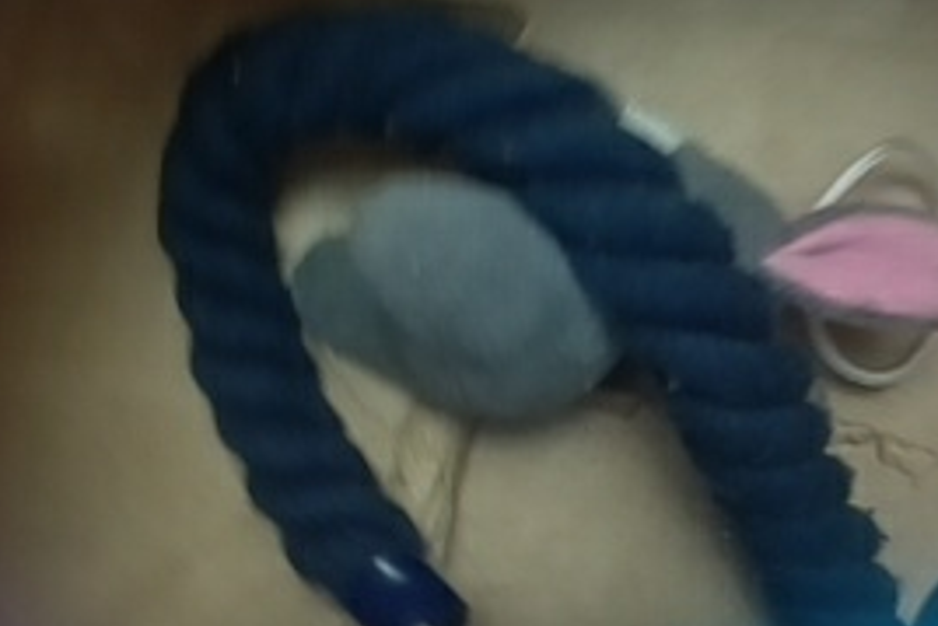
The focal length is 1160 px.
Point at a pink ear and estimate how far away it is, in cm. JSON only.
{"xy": [859, 264], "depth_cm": 14.0}
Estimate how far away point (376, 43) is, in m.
0.14
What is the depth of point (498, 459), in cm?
17.7
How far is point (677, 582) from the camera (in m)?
0.17
